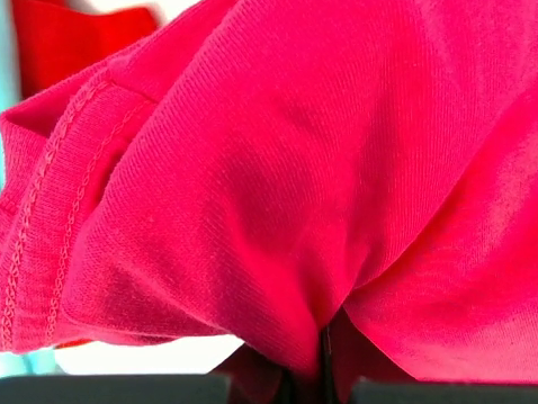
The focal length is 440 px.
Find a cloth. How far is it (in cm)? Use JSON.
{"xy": [62, 39], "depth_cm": 17.4}
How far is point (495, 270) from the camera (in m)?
0.141
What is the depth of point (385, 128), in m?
0.107
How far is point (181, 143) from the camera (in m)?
0.087
